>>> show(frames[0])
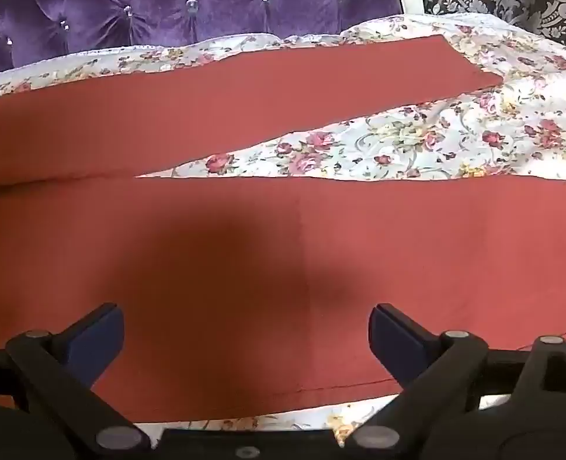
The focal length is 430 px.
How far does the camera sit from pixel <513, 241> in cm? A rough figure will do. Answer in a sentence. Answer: The depth of pixel <513, 241> is 28 centimetres.
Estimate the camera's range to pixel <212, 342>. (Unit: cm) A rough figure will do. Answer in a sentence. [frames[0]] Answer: The picture puts pixel <212, 342> at a depth of 24 centimetres.
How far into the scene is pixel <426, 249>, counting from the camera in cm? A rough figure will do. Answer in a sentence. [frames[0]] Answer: Pixel <426, 249> sits 28 centimetres from the camera.
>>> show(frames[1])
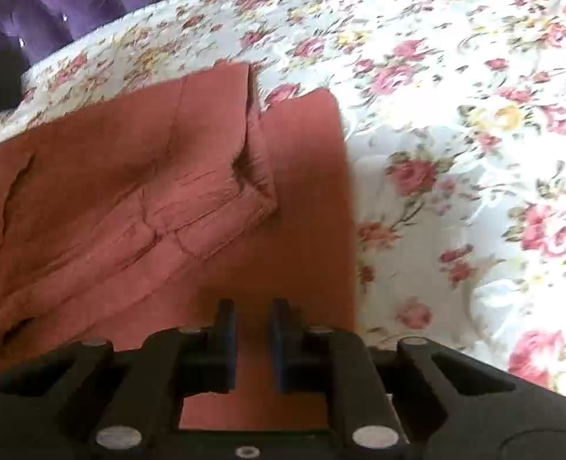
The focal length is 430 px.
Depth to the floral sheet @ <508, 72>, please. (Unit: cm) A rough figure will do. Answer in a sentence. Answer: The distance from the camera to the floral sheet @ <508, 72> is 21 centimetres.
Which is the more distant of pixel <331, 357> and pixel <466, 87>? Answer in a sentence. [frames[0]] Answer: Of pixel <331, 357> and pixel <466, 87>, the one sitting further away is pixel <466, 87>.
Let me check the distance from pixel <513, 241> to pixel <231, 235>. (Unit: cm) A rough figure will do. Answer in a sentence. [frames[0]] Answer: Going straight from pixel <513, 241> to pixel <231, 235> covers 20 centimetres.
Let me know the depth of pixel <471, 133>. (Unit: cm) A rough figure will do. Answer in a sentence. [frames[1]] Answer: From the lens, pixel <471, 133> is about 19 centimetres away.
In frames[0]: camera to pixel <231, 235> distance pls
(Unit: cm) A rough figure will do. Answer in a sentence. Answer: In camera coordinates, pixel <231, 235> has a depth of 29 centimetres.
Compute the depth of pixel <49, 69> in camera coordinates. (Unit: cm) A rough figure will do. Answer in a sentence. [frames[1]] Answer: Pixel <49, 69> appears at a camera distance of 48 centimetres.
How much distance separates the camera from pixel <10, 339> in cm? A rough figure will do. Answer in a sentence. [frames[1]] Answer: Pixel <10, 339> sits 17 centimetres from the camera.
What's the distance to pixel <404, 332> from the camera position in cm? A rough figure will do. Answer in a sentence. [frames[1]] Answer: The picture puts pixel <404, 332> at a depth of 15 centimetres.
